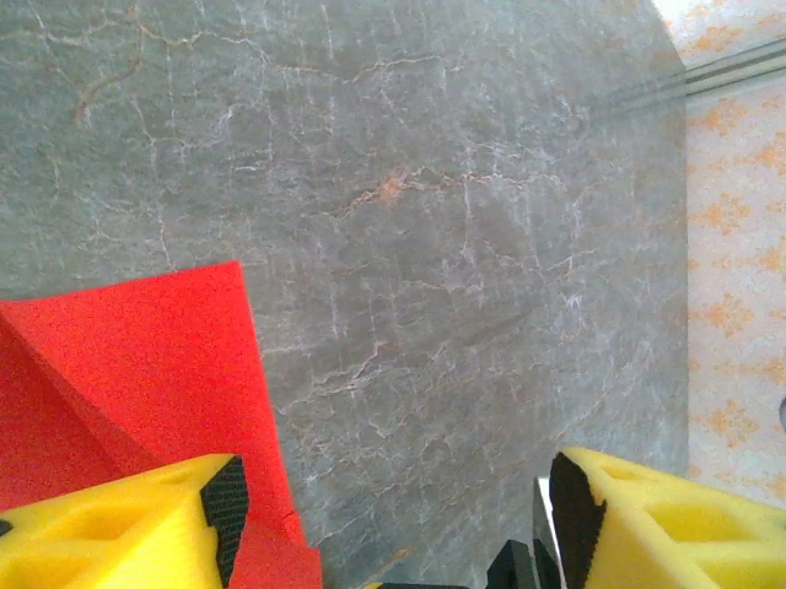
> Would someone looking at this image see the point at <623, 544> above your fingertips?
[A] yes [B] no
[B] no
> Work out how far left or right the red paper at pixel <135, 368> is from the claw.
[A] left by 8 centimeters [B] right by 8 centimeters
[A] left by 8 centimeters
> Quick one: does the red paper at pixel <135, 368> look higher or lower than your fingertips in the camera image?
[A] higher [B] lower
[A] higher
